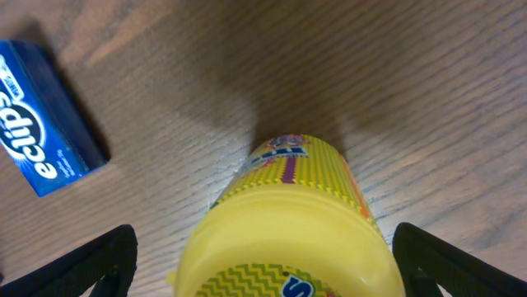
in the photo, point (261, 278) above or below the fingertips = below
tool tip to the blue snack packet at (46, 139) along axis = 55 millimeters
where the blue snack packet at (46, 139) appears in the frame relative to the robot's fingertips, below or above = above
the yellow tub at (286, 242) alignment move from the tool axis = 5 millimeters to the right; 32 millimeters up
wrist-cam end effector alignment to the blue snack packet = 113 millimeters to the left; 17 millimeters up
